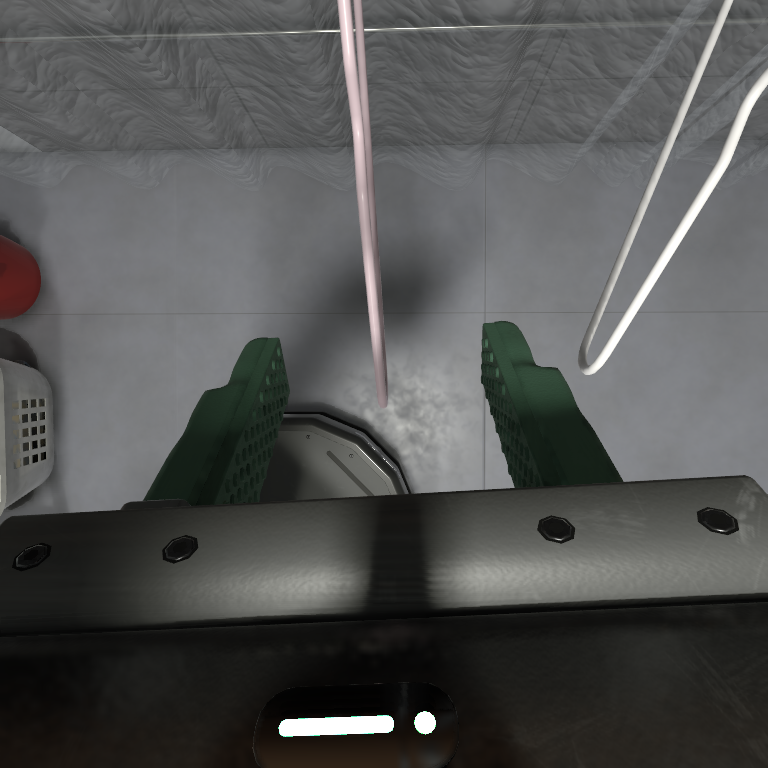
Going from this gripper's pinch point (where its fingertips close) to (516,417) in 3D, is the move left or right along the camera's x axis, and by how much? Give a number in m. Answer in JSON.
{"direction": "right", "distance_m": 0.030}

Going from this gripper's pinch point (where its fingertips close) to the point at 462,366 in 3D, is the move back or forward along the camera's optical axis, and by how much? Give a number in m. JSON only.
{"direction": "forward", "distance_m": 1.187}

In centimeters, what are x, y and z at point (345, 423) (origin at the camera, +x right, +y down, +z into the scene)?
(-9.1, 9.4, 125.8)

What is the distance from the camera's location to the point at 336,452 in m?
1.116

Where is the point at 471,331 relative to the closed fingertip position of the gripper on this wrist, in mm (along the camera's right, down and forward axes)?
(223, -126, 1185)

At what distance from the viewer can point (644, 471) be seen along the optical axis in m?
1.336

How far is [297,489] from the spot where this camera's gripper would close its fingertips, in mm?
1001

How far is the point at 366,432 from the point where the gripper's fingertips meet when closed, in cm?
110.1

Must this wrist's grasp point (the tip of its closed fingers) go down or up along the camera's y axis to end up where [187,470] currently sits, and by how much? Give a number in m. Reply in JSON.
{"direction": "down", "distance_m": 0.025}

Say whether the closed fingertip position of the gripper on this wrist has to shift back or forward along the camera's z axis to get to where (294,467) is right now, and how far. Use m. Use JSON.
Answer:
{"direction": "forward", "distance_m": 0.956}

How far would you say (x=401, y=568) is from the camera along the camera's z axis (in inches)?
2.61

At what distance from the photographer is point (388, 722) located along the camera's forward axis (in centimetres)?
4.9

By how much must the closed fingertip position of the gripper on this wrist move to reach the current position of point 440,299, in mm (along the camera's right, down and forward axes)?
(144, -208, 1187)

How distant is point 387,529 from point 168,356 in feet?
4.690

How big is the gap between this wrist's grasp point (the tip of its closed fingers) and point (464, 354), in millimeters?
1206

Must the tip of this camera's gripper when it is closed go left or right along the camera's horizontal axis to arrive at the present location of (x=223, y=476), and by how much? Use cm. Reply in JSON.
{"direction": "left", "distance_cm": 3.1}

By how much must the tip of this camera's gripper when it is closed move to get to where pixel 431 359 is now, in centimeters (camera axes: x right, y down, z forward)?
(12.2, -5.5, 119.0)

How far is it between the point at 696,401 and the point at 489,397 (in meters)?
1.400

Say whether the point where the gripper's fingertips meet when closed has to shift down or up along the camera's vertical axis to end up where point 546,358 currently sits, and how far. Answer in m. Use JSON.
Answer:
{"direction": "up", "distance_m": 0.057}

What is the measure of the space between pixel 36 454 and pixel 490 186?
1.352m
